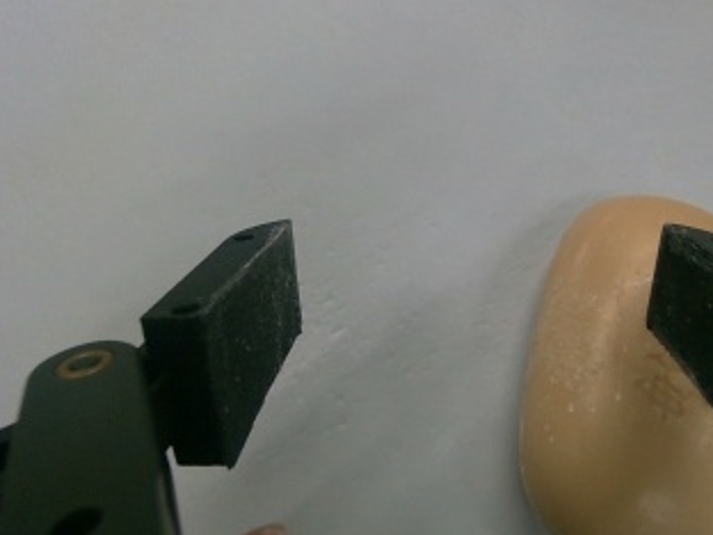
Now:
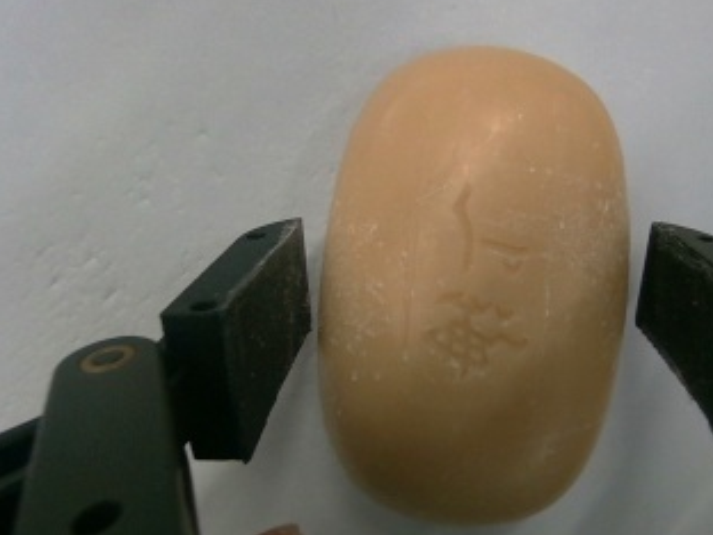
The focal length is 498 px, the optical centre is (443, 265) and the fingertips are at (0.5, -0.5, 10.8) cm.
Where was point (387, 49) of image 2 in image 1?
[575, 192]
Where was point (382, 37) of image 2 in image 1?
[571, 185]
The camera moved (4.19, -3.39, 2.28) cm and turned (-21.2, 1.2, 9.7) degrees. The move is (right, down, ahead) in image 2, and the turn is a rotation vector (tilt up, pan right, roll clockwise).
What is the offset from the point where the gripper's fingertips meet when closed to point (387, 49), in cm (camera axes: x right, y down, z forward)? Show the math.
Match in image 1: (575, 192)
Lens distortion: small
With the camera's turn undone = (575, 192) rotated by (21.2, -1.2, -9.7) degrees = (549, -40)
Shift in x = 549 - 387 = 162 px
Pixels from centre = 549 - 443 = 106 px
Depth = (focal length · move right - pixels from centre · move ahead) / shift = (498 · 4.19 - 106 · 2.28) / 162 = (2086.62 - 241.68) / 162 = 1844.94 / 162 = 11.4 cm
Right of the camera = (x - centre x) · depth / focal length = (387 - 443) · 11.4 / 498 = -1.3 cm
Down from the camera = (y - centre y) · depth / focal length = (49 - 265) · 11.4 / 498 = -4.9 cm
Offset = (right, down, depth) - fingertips = (-1.3, -4.9, 11.4) - (0.5, -0.5, 10.8) = (-1.8, -4.4, 0.6) cm
Between the fingers? no
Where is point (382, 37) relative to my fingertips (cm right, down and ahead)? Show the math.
Match in image 1: (571, 185)
Lens distortion: small
With the camera's turn undone = (571, 185) rotated by (21.2, -1.2, -9.7) degrees = (544, -49)
Shift in x = 544 - 382 = 162 px
Pixels from centre = 544 - 443 = 101 px
Depth = (focal length · move right - pixels from centre · move ahead) / shift = (498 · 4.19 - 101 · 2.28) / 162 = (2086.62 - 230.28) / 162 = 1856.34 / 162 = 11.5 cm
Right of the camera = (x - centre x) · depth / focal length = (382 - 443) · 11.5 / 498 = -1.4 cm
Down from the camera = (y - centre y) · depth / focal length = (37 - 265) · 11.5 / 498 = -5.3 cm
Offset = (right, down, depth) - fingertips = (-1.4, -5.3, 11.5) - (0.5, -0.5, 10.8) = (-1.9, -4.8, 0.7) cm
Between the fingers? no
